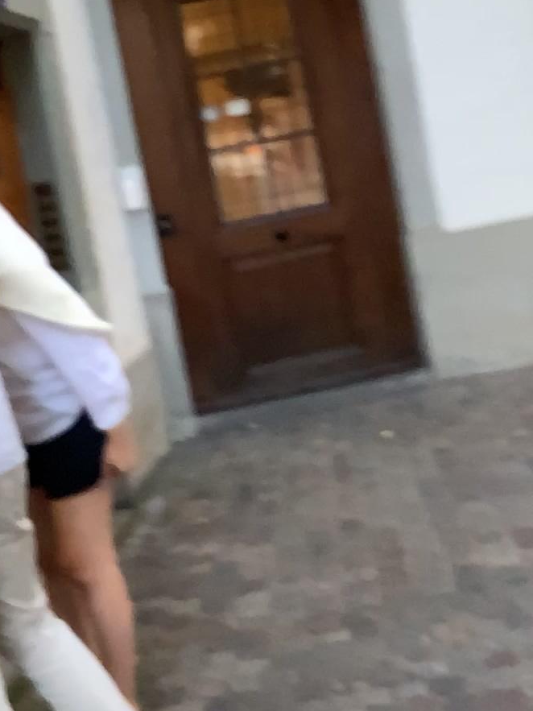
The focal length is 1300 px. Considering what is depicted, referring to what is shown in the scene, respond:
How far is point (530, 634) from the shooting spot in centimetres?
332

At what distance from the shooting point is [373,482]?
190 inches

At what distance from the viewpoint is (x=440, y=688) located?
3.14 m

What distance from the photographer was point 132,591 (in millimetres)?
4247

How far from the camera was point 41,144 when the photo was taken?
15.5ft

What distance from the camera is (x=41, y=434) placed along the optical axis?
300cm

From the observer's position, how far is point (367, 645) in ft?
11.4
